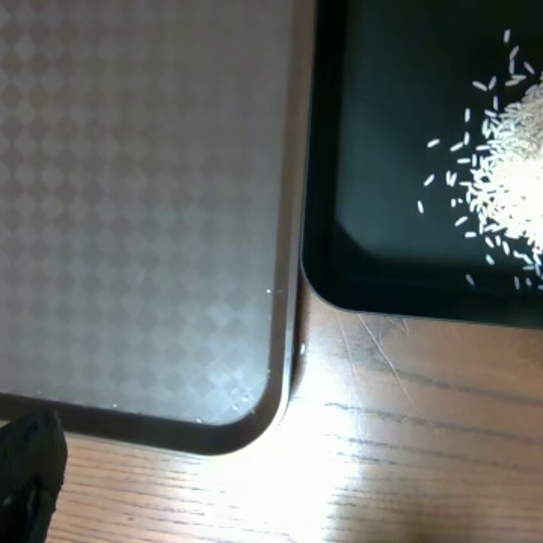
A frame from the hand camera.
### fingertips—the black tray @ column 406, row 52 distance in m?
0.211

